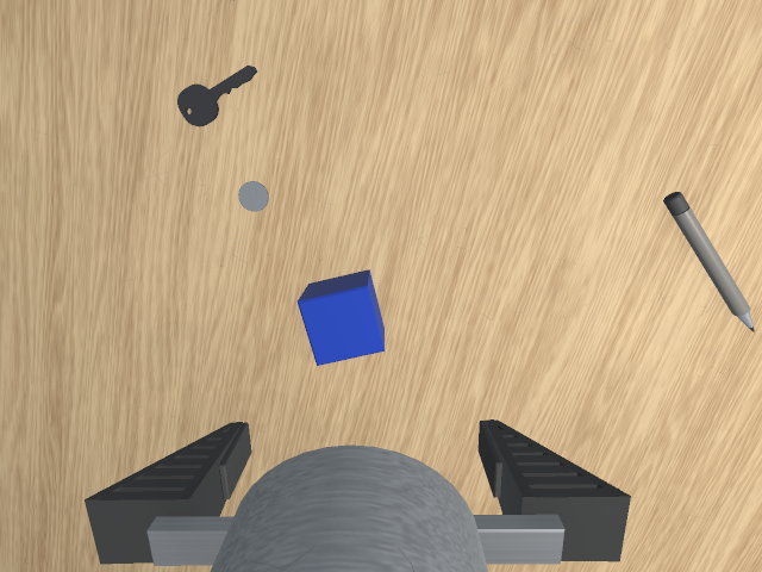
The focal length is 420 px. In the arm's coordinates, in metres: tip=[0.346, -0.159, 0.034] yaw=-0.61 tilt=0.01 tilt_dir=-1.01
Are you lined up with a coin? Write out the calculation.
Coin: pixel (254, 196)
Where the gripper would land: (371, 338)
Offset right in the image ≈ -0.077 m
Offset up in the image ≈ 0.086 m
Image right, in the arm's axes = (cos(yaw), sin(yaw)) = (cos(-0.61), sin(-0.61)) = (0.820, -0.573)
Image up, in the arm's axes = (-sin(yaw), cos(yaw)) = (0.573, 0.820)
Move = offset right × image right + offset up × image up = -0.077 × (0.820, -0.573) + 0.086 × (0.573, 0.820) = (-0.014, 0.115) m
Goal = tip + move = (0.346, -0.159) + (-0.014, 0.115) = (0.332, -0.044) m
Length of the move = √((-0.014)² + 0.115²) = 0.116 m
Lined up (within 0.02 m)? 0.116 ≥ 0.02, so no
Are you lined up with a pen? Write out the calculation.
Pen: pixel (709, 256)
Where the gripper would land: (371, 338)
Offset right in the image ≈ 0.228 m
Offset up in the image ≈ 0.042 m
Image right, in the arm's axes = (cos(yaw), sin(yaw)) = (cos(-0.61), sin(-0.61)) = (0.820, -0.573)
Image up, in the arm's axes = (-sin(yaw), cos(yaw)) = (0.573, 0.820)
Move = offset right × image right + offset up × image up = 0.228 × (0.820, -0.573) + 0.042 × (0.573, 0.820) = (0.211, -0.096) m
Goal = tip + move = (0.346, -0.159) + (0.211, -0.096) = (0.557, -0.255) m
Length of the move = √(0.211² + (-0.096)²) = 0.232 m
Lined up (within 0.02 m)? 0.232 ≥ 0.02, so no
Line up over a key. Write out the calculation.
Key: pixel (208, 98)
Where the gripper would land: (371, 338)
Offset right in the image ≈ -0.100 m
Offset up in the image ≈ 0.148 m
Image right, in the arm's axes = (cos(yaw), sin(yaw)) = (cos(-0.61), sin(-0.61)) = (0.820, -0.573)
Image up, in the arm's axes = (-sin(yaw), cos(yaw)) = (0.573, 0.820)
Move = offset right × image right + offset up × image up = -0.100 × (0.820, -0.573) + 0.148 × (0.573, 0.820) = (0.003, 0.179) m
Goal = tip + move = (0.346, -0.159) + (0.003, 0.179) = (0.349, 0.020) m
Length of the move = √(0.003² + 0.179²) = 0.179 m
Lined up before the move (within 0.02 m)? 0.179 ≥ 0.02, so no
